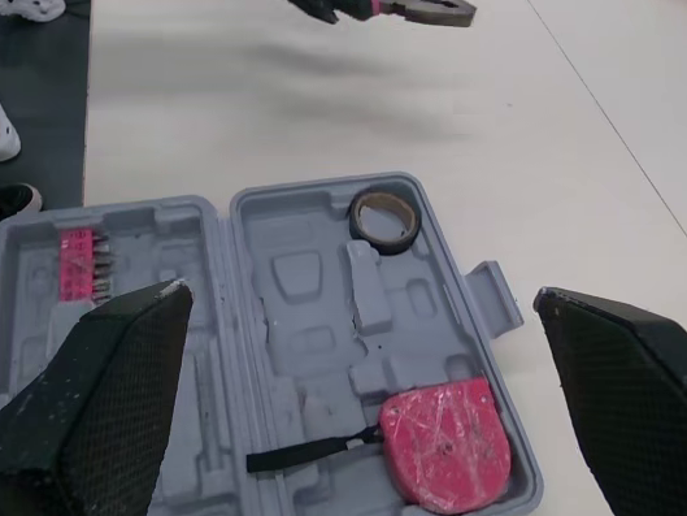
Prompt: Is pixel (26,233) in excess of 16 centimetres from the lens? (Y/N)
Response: Y

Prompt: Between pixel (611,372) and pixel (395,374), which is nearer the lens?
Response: pixel (611,372)

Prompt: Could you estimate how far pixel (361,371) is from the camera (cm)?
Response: approximately 26.0 centimetres

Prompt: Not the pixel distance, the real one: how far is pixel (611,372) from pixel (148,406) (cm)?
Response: approximately 7.0 centimetres

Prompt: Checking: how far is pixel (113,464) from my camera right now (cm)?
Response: approximately 6.4 centimetres

